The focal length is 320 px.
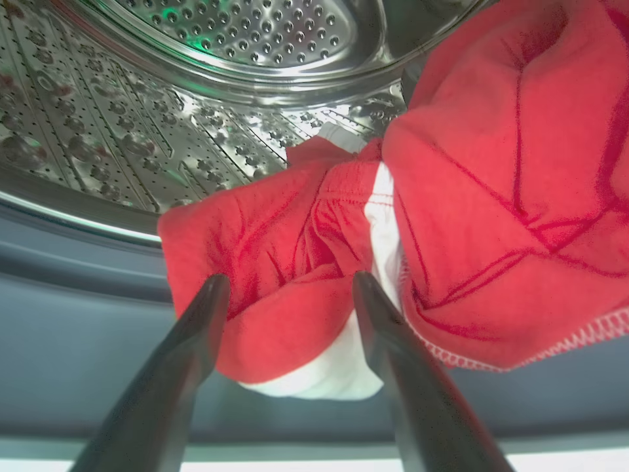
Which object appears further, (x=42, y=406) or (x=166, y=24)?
(x=166, y=24)

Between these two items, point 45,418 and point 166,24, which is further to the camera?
point 166,24

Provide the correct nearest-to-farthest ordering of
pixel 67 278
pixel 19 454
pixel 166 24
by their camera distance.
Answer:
1. pixel 19 454
2. pixel 67 278
3. pixel 166 24

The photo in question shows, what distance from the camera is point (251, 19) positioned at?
0.30 metres

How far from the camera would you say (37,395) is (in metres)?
0.10

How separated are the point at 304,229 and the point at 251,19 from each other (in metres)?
0.28

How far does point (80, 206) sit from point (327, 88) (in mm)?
268

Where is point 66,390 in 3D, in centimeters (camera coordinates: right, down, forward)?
(-8.5, 5.4, 10.3)

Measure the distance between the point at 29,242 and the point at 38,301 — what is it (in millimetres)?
27

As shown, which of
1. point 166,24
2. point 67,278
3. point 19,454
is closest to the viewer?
point 19,454

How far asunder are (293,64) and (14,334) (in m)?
0.33

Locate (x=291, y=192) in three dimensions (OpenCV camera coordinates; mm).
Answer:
(-10, -19, 142)

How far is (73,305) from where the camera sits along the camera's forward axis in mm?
119

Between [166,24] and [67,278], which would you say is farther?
[166,24]

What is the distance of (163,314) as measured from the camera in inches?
5.40

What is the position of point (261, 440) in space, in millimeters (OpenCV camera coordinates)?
(-20, 78, 121)

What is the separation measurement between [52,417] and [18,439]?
0.034 feet

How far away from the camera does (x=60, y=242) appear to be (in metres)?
0.13

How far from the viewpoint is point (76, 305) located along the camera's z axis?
0.391 feet

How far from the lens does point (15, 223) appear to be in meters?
0.12

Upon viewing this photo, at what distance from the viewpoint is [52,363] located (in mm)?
105

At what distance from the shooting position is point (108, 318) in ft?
0.40
